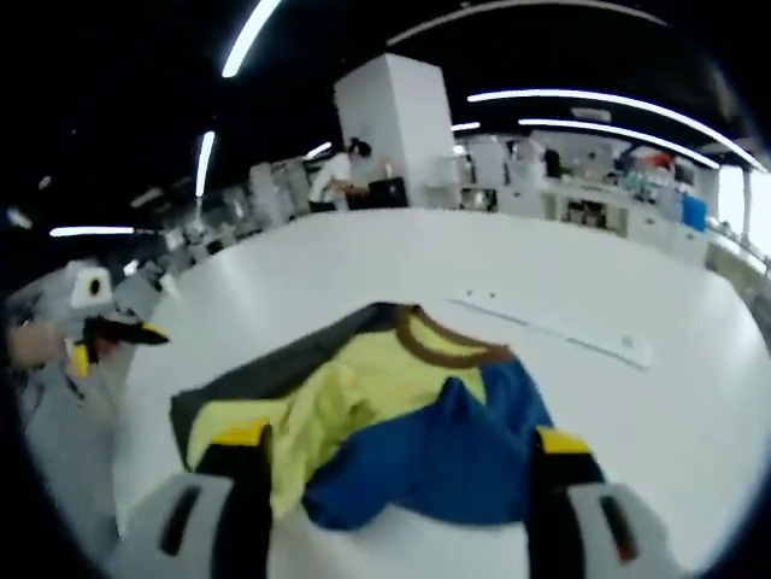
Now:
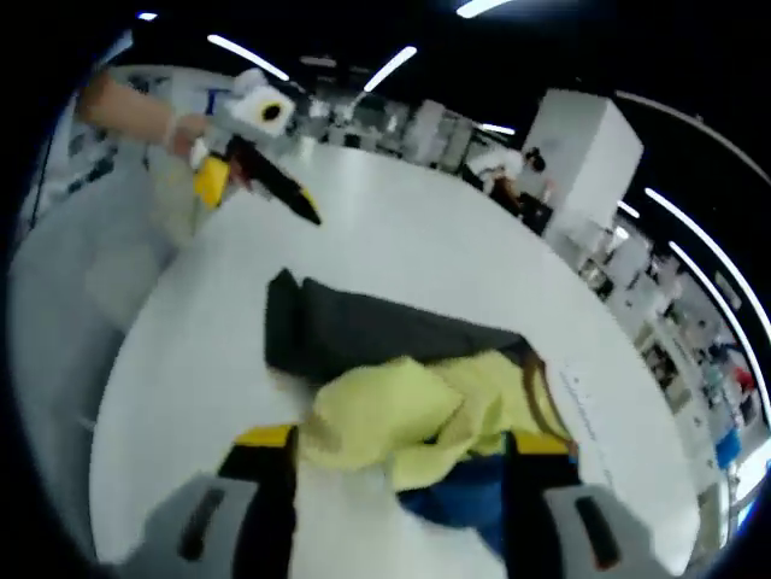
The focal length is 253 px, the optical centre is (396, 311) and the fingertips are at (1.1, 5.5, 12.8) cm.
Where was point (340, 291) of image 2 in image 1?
[207, 384]
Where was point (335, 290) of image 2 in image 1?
[202, 386]
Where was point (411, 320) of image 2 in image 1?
[258, 368]
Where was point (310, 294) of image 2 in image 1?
[184, 406]
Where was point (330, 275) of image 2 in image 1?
[218, 368]
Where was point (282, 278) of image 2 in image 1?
[175, 404]
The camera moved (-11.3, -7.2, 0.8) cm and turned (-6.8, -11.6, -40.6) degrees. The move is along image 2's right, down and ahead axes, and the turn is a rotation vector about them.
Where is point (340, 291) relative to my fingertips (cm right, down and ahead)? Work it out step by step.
In image 1: (207, 384)
Lens distortion: too large to triangulate
Depth by eye ≈ 26.6 cm
Right of the camera = (x - centre x) × depth / focal length = (340 - 396) × 26.6 / 253 = -5.9 cm
Down from the camera = (y - centre y) × depth / focal length = (291 - 311) × 26.6 / 253 = -2.1 cm
Offset = (right, down, depth) - fingertips = (-5.9, -2.1, 26.6) - (1.1, 5.5, 12.8) = (-7.0, -7.6, 13.8) cm
Between the fingers? no
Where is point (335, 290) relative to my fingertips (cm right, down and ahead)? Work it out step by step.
In image 1: (202, 386)
Lens distortion: too large to triangulate
Depth by eye ≈ 26.4 cm
Right of the camera = (x - centre x) × depth / focal length = (335 - 396) × 26.4 / 253 = -6.4 cm
Down from the camera = (y - centre y) × depth / focal length = (290 - 311) × 26.4 / 253 = -2.2 cm
Offset = (right, down, depth) - fingertips = (-6.4, -2.2, 26.4) - (1.1, 5.5, 12.8) = (-7.5, -7.7, 13.6) cm
Between the fingers? no
